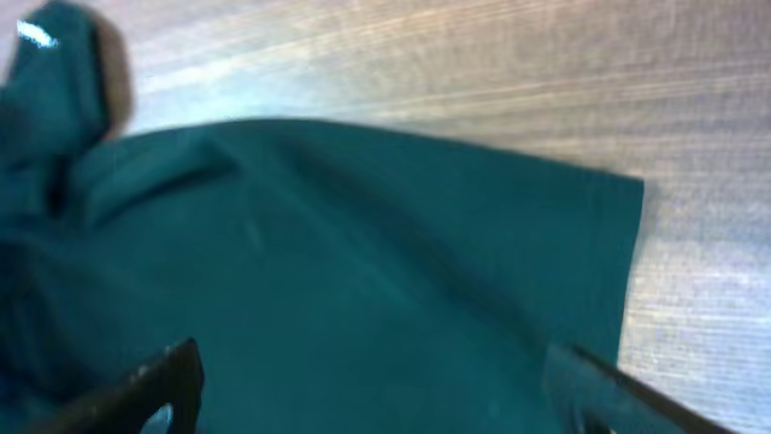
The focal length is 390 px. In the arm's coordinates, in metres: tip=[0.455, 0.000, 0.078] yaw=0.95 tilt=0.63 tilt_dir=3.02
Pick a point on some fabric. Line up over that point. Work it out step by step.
Fabric: at (374, 263)
Spot straight below the gripper: (444, 314)
Error right in the image ≈ -0.034 m
Error up in the image ≈ 0.022 m
Image right, in the arm's axes = (cos(yaw), sin(yaw)) = (cos(0.95), sin(0.95)) = (0.582, 0.813)
Image up, in the arm's axes = (-sin(yaw), cos(yaw)) = (-0.813, 0.582)
Move = error right × image right + error up × image up = -0.034 × (0.582, 0.813) + 0.022 × (-0.813, 0.582) = (-0.038, -0.015) m
Target = tip + move = (0.455, 0.000) + (-0.038, -0.015) = (0.417, -0.015) m
Length of the move = √((-0.038)² + (-0.015)²) = 0.041 m
Lined up to begin with (within 0.02 m)? 0.041 ≥ 0.02, so no
